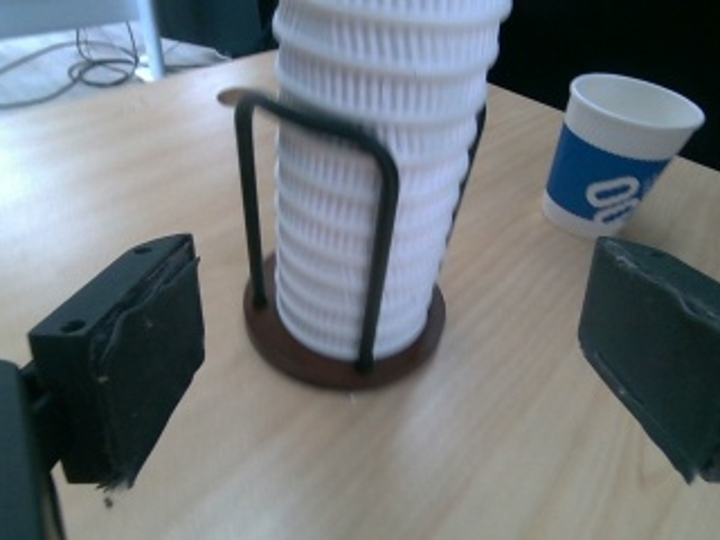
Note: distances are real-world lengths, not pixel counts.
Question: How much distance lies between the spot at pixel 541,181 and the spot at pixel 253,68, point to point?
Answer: Looks like 31.8 cm.

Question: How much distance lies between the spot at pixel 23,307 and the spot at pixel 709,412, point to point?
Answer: Looks like 28.8 cm.

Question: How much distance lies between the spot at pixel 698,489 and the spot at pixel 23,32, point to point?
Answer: Looks like 194.2 cm.

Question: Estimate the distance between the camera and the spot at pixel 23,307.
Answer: I'd say 25.1 cm.

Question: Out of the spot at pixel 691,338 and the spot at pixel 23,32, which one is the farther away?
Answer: The spot at pixel 23,32 is farther.

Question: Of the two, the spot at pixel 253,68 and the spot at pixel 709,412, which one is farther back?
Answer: The spot at pixel 253,68, I'd say.

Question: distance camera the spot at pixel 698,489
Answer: It's about 21.2 cm away.

